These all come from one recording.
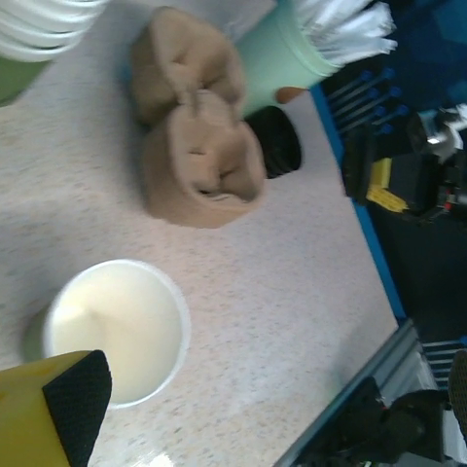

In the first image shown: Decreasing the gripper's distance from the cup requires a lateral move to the left.
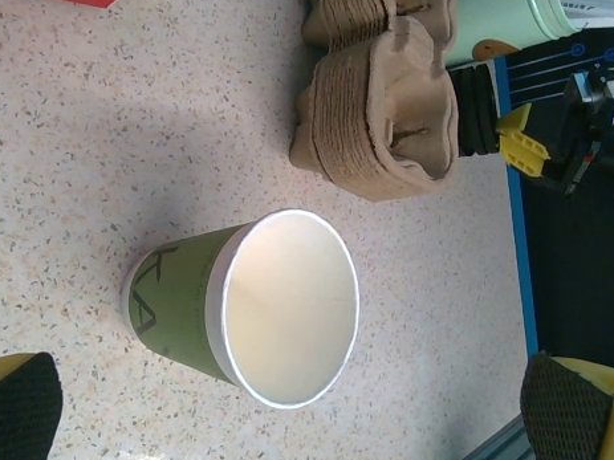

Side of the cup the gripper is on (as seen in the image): right
